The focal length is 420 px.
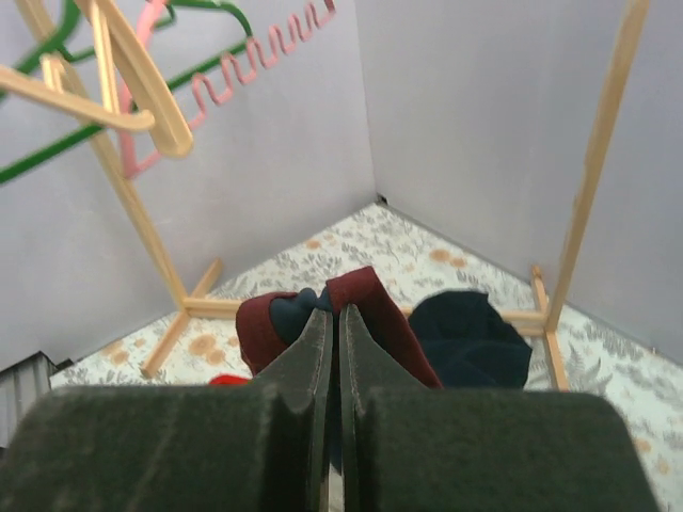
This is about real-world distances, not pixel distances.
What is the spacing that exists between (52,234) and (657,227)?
856mm

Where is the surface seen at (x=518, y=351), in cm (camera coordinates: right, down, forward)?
(22.9, 11.8, 54.3)

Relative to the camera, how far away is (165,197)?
727 millimetres

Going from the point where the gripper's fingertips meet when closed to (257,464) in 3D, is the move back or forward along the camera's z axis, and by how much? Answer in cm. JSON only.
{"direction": "back", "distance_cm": 11.7}

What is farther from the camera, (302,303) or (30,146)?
(30,146)

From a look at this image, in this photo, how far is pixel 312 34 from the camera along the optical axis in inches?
29.18

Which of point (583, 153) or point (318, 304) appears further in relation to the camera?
point (583, 153)

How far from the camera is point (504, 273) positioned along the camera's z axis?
28.73 inches

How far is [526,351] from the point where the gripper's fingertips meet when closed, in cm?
47.9

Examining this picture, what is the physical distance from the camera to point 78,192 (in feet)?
2.11

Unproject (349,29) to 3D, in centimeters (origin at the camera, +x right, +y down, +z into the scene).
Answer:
(1.4, -43.3, 77.9)

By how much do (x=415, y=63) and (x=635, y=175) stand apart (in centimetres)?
39.1

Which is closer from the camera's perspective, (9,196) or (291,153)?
(9,196)

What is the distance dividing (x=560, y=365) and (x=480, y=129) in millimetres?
376

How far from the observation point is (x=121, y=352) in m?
0.71

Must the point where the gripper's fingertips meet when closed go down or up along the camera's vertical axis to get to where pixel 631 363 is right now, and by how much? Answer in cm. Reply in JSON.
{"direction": "down", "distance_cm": 11.9}

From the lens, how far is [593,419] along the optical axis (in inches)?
1.27

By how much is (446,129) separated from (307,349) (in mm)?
704

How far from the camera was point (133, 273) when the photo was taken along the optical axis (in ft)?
2.47

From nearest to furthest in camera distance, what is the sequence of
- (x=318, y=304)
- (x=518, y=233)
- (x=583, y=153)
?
(x=318, y=304)
(x=583, y=153)
(x=518, y=233)

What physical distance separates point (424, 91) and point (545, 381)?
508 millimetres

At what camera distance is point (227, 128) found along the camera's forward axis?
2.412ft

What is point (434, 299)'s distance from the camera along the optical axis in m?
0.62

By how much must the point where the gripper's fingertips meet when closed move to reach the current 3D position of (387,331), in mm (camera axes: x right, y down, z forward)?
(18, 7, 4)

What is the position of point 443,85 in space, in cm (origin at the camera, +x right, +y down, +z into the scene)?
(16.9, -29.1, 69.3)

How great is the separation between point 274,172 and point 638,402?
2.256ft

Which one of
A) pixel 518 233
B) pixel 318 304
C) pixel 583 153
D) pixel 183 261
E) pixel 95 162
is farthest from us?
pixel 183 261
